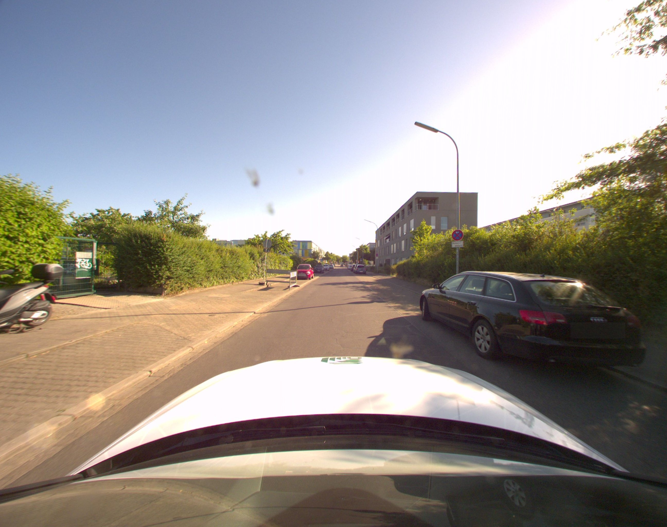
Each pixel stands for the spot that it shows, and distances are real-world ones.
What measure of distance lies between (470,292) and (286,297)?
28.0ft

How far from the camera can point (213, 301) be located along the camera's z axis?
8936mm

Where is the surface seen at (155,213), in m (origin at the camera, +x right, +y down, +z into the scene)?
(-9.67, -2.56, 13.23)

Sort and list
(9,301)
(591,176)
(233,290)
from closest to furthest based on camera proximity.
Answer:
1. (9,301)
2. (591,176)
3. (233,290)

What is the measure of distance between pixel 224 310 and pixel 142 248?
460cm

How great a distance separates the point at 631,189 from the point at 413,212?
47038 mm

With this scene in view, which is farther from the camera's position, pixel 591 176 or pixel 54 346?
pixel 591 176

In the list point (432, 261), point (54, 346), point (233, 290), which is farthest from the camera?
point (432, 261)

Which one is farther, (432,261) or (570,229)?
(432,261)

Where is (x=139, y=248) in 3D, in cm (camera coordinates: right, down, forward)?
(-741, -50, 933)

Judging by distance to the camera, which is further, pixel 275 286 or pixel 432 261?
pixel 432 261

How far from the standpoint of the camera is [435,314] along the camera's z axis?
635 centimetres

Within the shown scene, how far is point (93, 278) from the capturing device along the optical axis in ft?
27.6

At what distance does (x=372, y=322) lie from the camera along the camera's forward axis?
21.6ft

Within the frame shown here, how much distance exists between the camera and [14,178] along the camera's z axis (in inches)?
204

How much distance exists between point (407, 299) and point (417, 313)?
10.4 ft

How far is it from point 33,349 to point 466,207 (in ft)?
175

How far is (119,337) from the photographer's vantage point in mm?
4721

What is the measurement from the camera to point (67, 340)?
14.2ft

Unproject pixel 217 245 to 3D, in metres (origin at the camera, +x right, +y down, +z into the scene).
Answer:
(-6.61, -0.87, 13.63)

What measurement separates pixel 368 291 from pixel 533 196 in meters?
9.09

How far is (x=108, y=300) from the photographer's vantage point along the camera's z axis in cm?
794

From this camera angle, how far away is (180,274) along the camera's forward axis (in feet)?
33.9
